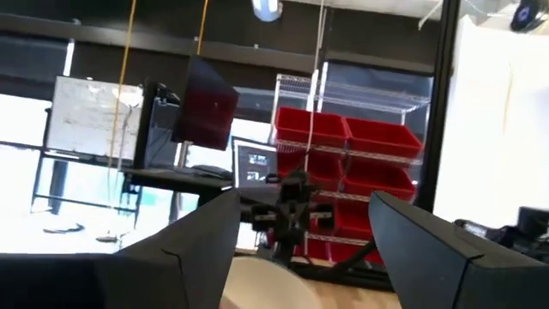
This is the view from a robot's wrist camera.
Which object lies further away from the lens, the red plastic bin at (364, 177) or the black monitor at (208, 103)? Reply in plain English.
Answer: The red plastic bin is further away.
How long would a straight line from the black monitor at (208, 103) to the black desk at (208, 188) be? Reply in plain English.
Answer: The distance is about 45.5 centimeters.
